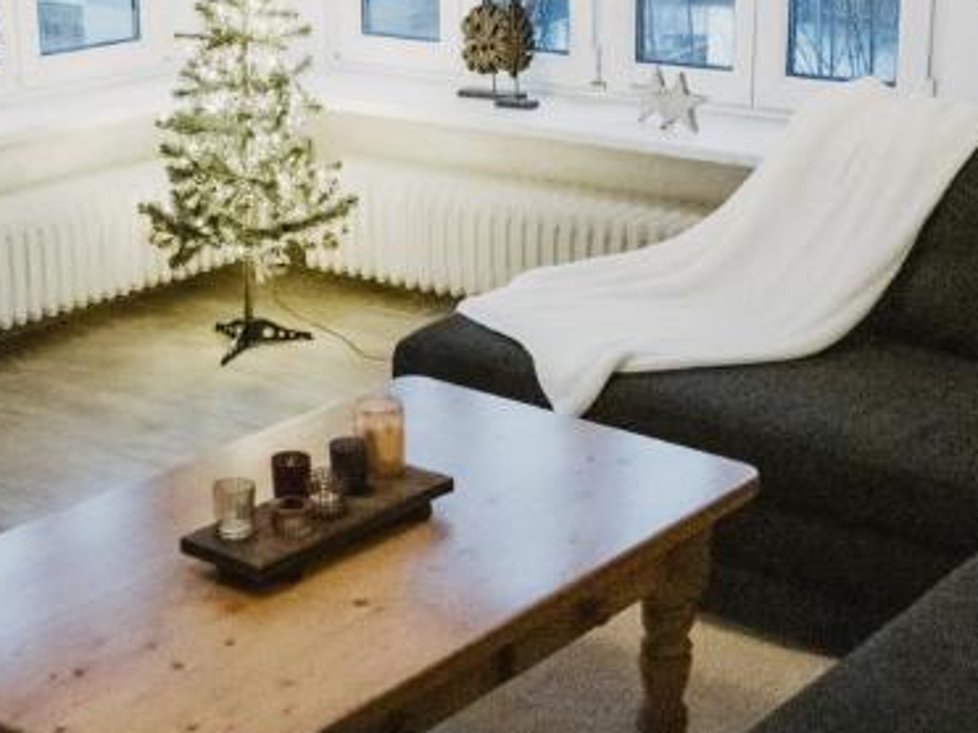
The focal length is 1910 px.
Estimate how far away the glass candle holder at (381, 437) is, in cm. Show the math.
Edges: (374, 397), (393, 477)
Actual size ≈ 12.9 cm
Apparent size = √((393 - 374)² + (477 - 397)²) = 82 px
Depth = focal length · actual size / apparent size = 1910 · 12.9 / 82 = 300.5 cm
